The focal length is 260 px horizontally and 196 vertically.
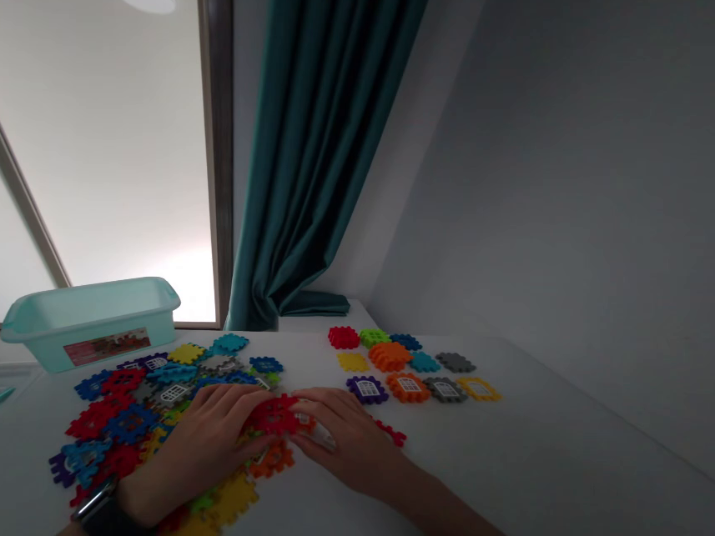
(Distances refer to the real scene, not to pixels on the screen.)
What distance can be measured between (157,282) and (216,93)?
786mm

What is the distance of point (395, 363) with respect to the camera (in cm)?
50.4

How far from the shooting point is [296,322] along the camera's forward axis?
3.341 ft

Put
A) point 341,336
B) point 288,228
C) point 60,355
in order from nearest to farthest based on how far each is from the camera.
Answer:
point 60,355 → point 341,336 → point 288,228

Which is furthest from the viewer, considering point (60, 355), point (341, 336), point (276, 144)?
point (276, 144)

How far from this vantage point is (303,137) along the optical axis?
0.744 m

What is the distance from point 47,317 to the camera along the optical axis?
27.6 cm

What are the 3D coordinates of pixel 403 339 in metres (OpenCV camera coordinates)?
(0.092, 0.205, 0.610)

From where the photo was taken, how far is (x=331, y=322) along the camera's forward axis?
1.066 meters

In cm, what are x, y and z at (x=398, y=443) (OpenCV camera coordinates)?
(5.2, 31.0, 36.9)

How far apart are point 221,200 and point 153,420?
2.937ft

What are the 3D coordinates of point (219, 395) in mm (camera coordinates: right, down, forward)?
(-149, 192, 256)

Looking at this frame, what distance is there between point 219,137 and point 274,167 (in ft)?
0.865

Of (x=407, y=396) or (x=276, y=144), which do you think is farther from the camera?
(x=276, y=144)

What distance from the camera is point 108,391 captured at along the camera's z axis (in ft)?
0.923

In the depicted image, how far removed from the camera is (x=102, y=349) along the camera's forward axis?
323mm

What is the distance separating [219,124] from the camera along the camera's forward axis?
2.488 ft

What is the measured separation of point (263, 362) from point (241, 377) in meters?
0.054

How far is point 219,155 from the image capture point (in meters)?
0.807

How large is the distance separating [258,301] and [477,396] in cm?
83.3

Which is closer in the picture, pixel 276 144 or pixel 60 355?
pixel 60 355

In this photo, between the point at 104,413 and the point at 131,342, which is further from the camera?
the point at 131,342

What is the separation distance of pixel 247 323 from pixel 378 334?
747 mm
